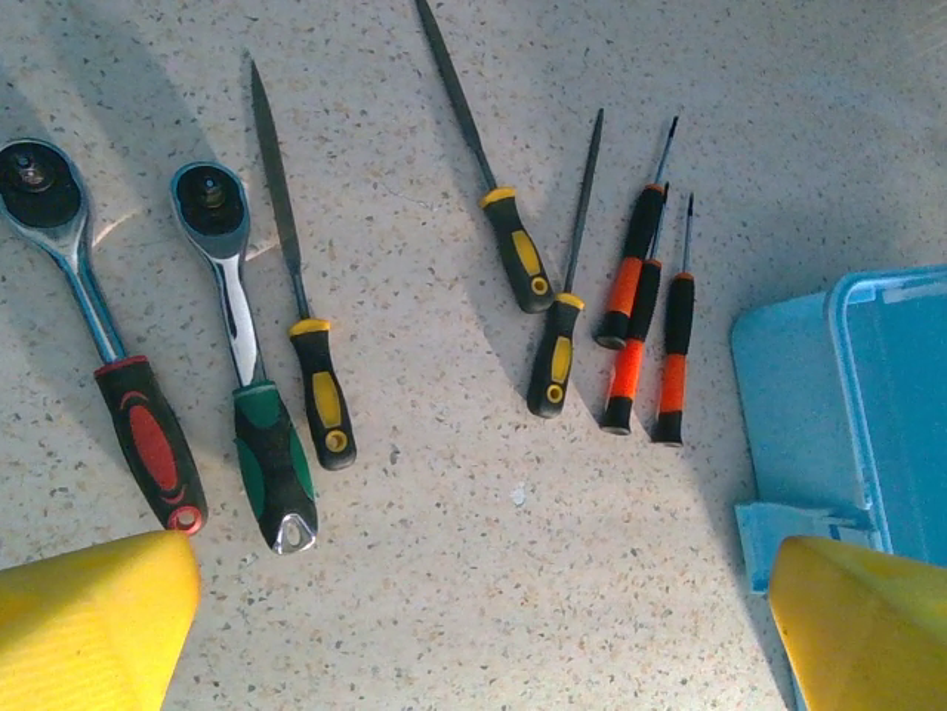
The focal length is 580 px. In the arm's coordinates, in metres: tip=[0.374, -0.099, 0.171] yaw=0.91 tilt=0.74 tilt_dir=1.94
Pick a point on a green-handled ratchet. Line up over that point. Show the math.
Green-handled ratchet: at (250, 399)
Where the gripper would land: (319, 490)
Error right in the image ≈ -0.029 m
Error up in the image ≈ 0.036 m
Image right, in the arm's axes = (cos(yaw), sin(yaw)) = (cos(0.91), sin(0.91)) = (0.614, 0.790)
Image up, in the arm's axes = (-sin(yaw), cos(yaw)) = (-0.790, 0.614)
Move = error right × image right + error up × image up = -0.029 × (0.614, 0.790) + 0.036 × (-0.790, 0.614) = (-0.046, -0.001) m
Goal = tip + move = (0.374, -0.099) + (-0.046, -0.001) = (0.328, -0.100) m
Length of the move = √((-0.046)² + (-0.001)²) = 0.046 m
Lined up before the move (within 0.02 m)? 0.046 ≥ 0.02, so no
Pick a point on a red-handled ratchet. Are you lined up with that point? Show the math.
Red-handled ratchet: at (142, 428)
Where the gripper would land: (319, 490)
Error right in the image ≈ -0.064 m
Error up in the image ≈ 0.024 m
Image right, in the arm's axes = (cos(yaw), sin(yaw)) = (cos(0.91), sin(0.91)) = (0.614, 0.790)
Image up, in the arm's axes = (-sin(yaw), cos(yaw)) = (-0.790, 0.614)
Move = error right × image right + error up × image up = -0.064 × (0.614, 0.790) + 0.024 × (-0.790, 0.614) = (-0.058, -0.036) m
Goal = tip + move = (0.374, -0.099) + (-0.058, -0.036) = (0.316, -0.135) m
Length of the move = √((-0.058)² + (-0.036)²) = 0.068 m
Lined up (within 0.02 m)? 0.068 ≥ 0.02, so no
